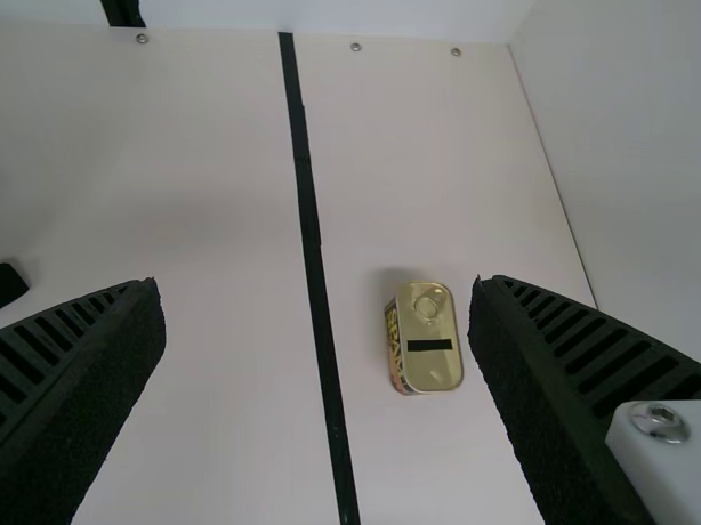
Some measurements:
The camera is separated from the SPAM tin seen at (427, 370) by 0.391 metres.
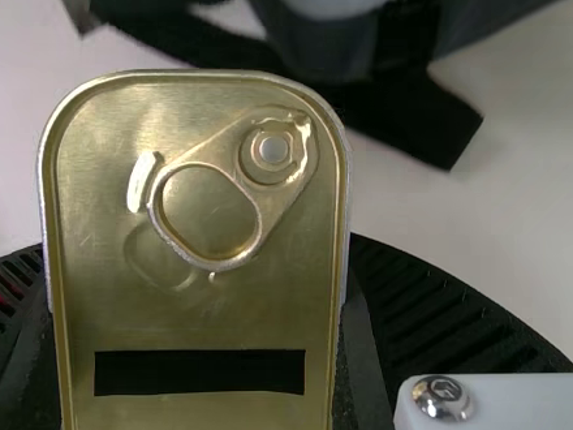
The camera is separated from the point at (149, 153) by 0.085 metres.
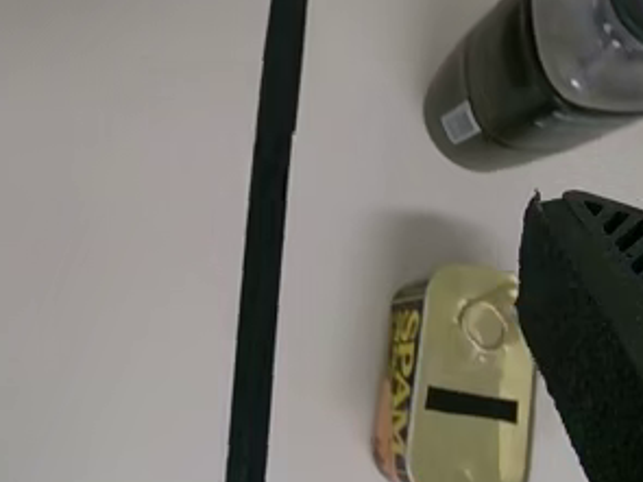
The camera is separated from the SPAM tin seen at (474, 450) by 0.368 metres.
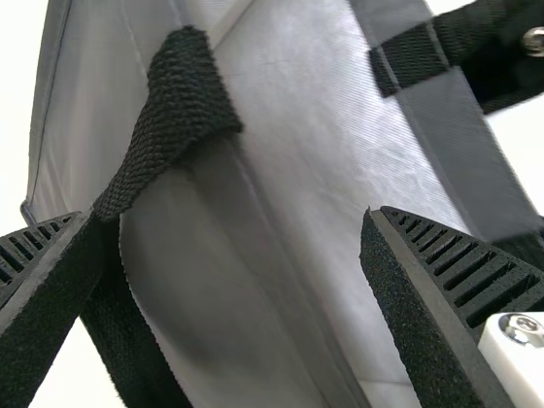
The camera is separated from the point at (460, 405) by 0.062 metres.
